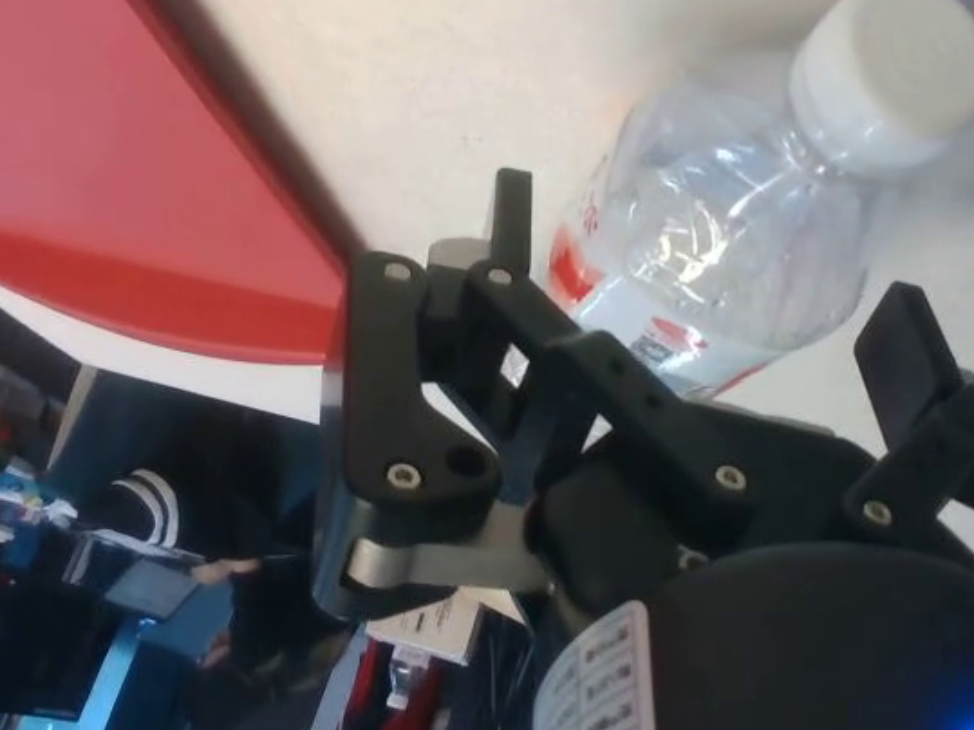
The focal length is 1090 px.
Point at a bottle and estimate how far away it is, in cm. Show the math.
Position in the image: (711, 246)
Edges: (658, 94), (868, 227)
Size in the image = sqrt((868 - 658)^2 + (227 - 94)^2) = 249 px
Actual size ≈ 5.6 cm
Distance from the camera = focal length * actual size / size in the image = 1090 * 5.6 / 249 = 24.5 cm
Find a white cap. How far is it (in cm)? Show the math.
Position in the image: (891, 73)
Edges: (827, 14), (950, 137)
Size in the image = sqrt((950 - 827)^2 + (137 - 14)^2) = 174 px
Actual size ≈ 3.0 cm
Distance from the camera = focal length * actual size / size in the image = 1090 * 3.0 / 174 = 18.8 cm
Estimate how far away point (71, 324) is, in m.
0.68
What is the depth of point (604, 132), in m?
0.30
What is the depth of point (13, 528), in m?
2.41
